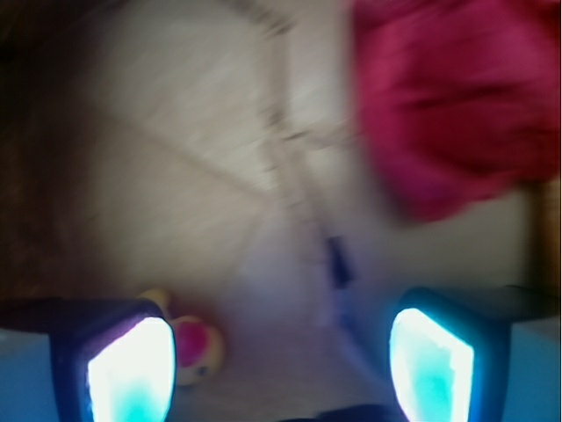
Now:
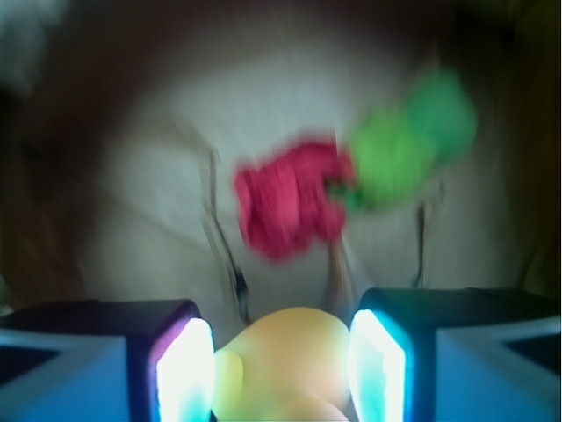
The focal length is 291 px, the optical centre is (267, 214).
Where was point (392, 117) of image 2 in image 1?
out of view
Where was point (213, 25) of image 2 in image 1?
out of view
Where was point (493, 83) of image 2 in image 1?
out of view
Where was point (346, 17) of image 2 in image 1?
out of view
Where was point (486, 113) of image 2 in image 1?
out of view
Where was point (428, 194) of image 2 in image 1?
out of view
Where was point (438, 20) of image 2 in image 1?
out of view
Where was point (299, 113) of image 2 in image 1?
out of view
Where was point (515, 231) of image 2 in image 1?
out of view
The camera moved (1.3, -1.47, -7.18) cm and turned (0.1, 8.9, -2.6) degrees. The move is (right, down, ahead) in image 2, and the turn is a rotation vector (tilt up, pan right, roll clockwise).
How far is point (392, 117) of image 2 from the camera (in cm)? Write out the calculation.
Same point in image 1: out of view, so can't triangulate
Estimated depth ≈ 12.4 cm
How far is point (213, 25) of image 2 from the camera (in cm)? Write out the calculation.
Same point in image 1: out of view, so can't triangulate
Estimated depth ≈ 13.6 cm
